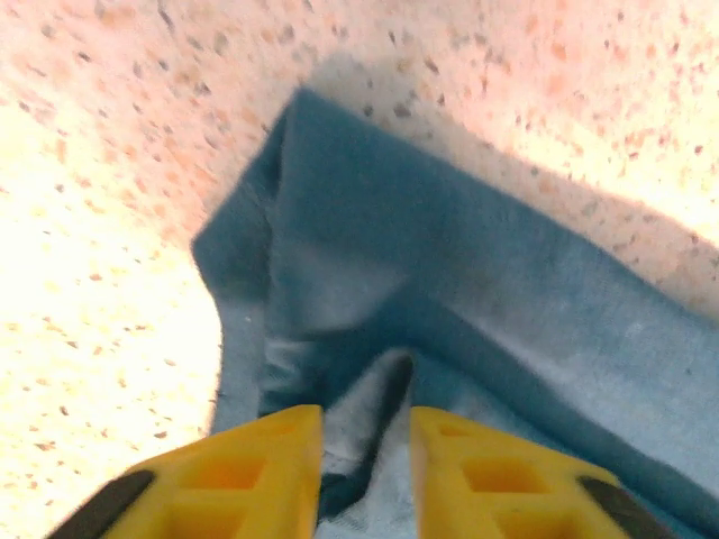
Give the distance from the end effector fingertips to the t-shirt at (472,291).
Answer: 4.1 cm.
